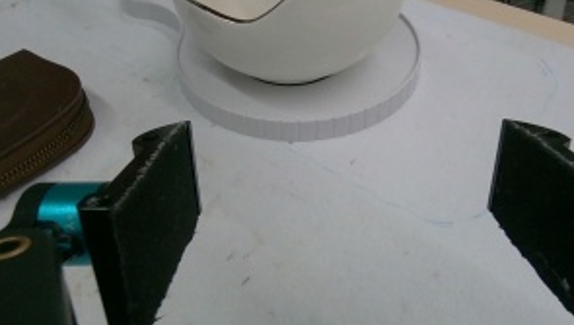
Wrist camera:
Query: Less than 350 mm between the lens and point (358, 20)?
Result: Yes
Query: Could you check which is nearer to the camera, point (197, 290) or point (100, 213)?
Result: point (100, 213)
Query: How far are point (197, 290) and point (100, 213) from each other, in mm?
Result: 123
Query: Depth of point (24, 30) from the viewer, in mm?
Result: 343
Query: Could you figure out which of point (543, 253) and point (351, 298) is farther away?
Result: point (351, 298)
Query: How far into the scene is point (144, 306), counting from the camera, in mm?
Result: 81
